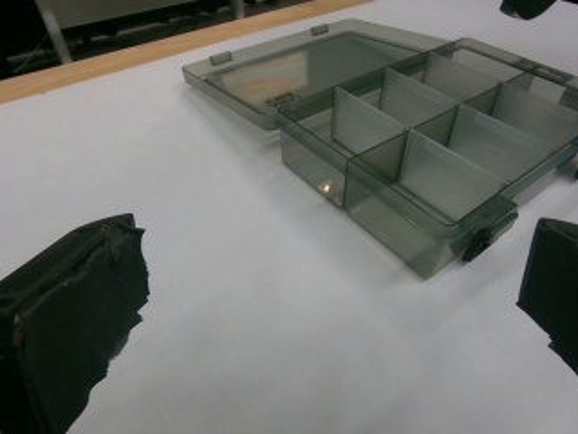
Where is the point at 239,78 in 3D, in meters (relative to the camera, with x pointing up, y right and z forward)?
(0.125, -0.045, 0.354)

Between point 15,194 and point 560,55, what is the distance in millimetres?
498

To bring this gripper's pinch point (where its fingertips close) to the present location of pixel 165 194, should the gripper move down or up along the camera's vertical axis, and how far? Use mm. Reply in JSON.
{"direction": "up", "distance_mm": 22}

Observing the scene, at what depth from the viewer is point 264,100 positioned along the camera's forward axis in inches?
12.86

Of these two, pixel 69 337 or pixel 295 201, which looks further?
pixel 295 201

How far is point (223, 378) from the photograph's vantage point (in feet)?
0.55

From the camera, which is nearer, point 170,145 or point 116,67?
point 170,145

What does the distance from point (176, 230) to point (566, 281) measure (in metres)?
0.19

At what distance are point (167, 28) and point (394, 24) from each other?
184.0 centimetres

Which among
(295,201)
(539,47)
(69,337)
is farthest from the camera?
(539,47)

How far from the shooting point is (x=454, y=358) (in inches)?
6.80

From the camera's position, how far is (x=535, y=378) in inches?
6.55

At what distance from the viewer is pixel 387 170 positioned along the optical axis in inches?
9.23

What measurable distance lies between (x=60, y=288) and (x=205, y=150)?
0.747ft

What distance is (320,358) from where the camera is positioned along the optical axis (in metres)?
0.17

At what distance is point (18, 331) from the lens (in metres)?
0.06

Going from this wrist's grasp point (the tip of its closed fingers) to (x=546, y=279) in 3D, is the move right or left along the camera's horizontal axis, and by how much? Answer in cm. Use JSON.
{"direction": "right", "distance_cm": 4.4}

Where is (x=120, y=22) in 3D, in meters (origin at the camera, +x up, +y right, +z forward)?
(0.937, -0.814, 1.892)

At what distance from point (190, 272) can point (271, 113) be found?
0.374 ft

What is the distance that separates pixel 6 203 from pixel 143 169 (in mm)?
84

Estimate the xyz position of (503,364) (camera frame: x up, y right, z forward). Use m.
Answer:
(-0.065, 0.095, 0.171)

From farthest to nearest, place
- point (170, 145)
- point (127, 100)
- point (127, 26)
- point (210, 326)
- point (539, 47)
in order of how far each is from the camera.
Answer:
point (127, 26) → point (539, 47) → point (127, 100) → point (170, 145) → point (210, 326)

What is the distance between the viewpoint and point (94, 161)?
0.27 meters

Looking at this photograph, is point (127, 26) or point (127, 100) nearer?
point (127, 100)

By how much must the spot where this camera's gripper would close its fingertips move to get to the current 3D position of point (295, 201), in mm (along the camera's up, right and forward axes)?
(17, -7, 131)

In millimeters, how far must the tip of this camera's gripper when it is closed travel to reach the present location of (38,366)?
75

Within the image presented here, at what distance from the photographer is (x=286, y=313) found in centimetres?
19.0
